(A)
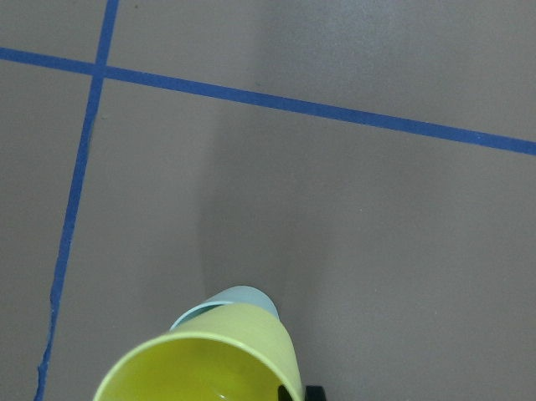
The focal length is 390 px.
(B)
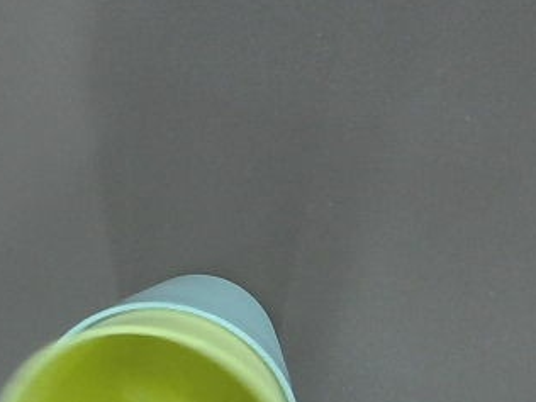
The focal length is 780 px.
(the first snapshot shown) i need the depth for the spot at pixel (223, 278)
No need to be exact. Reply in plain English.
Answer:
Around 32 cm.
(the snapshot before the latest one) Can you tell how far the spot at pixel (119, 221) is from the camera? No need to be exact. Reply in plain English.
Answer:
Roughly 32 cm from the viewpoint.
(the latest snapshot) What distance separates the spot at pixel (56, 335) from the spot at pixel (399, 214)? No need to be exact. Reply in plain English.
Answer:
About 14 cm apart.
